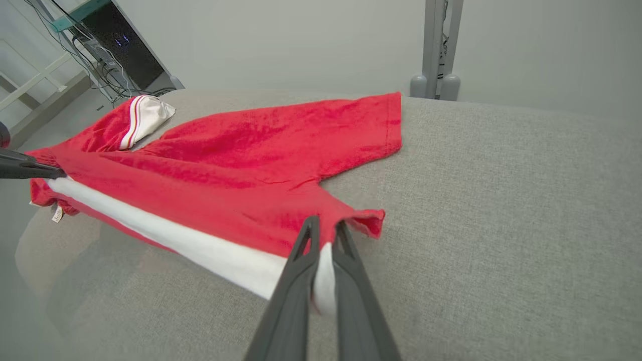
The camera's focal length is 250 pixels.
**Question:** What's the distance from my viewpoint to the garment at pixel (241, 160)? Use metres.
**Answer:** It's 0.323 m away.

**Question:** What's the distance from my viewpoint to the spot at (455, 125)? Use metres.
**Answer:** It's 0.320 m away.

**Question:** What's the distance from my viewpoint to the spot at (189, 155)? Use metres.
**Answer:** It's 0.315 m away.

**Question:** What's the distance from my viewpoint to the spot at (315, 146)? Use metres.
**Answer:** It's 0.312 m away.

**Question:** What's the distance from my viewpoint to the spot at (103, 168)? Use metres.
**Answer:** It's 0.213 m away.

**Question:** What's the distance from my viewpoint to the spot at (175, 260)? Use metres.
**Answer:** It's 0.278 m away.

